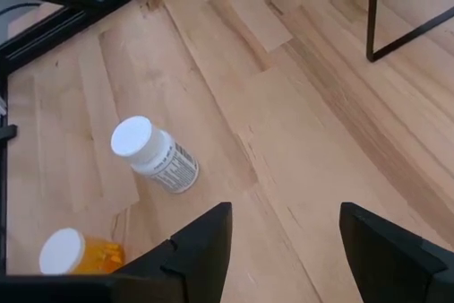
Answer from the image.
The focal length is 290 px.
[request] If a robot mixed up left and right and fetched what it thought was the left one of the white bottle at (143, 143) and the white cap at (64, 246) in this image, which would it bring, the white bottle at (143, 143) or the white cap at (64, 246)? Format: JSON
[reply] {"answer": "the white bottle"}
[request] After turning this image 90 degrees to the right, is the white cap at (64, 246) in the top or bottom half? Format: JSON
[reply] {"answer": "top"}
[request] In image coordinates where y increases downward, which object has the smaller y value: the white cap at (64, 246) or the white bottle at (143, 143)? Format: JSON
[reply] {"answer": "the white bottle"}
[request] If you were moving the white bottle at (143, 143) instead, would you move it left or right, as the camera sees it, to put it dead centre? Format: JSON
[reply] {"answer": "right"}
